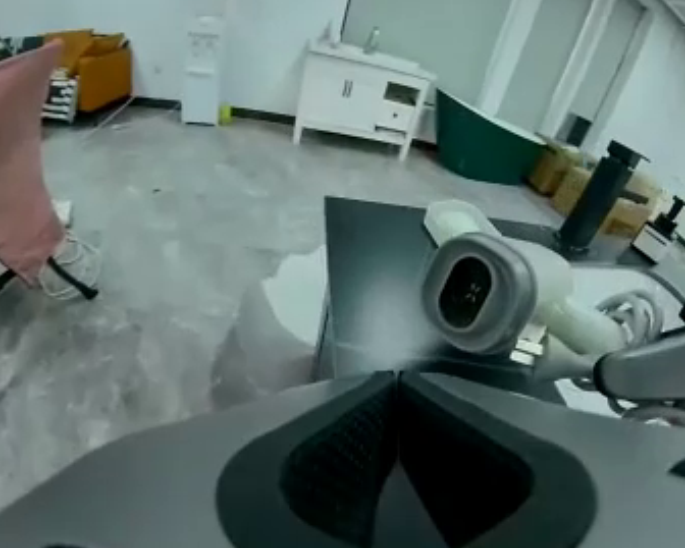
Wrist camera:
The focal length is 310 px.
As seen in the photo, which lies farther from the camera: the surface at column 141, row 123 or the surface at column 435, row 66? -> The surface at column 435, row 66.
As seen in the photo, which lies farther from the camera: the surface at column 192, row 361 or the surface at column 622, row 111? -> The surface at column 622, row 111.
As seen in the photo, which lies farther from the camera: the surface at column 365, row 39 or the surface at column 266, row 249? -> The surface at column 365, row 39.
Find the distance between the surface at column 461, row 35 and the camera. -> Roughly 227 centimeters.
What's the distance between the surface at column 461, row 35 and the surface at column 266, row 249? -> Roughly 275 centimeters.
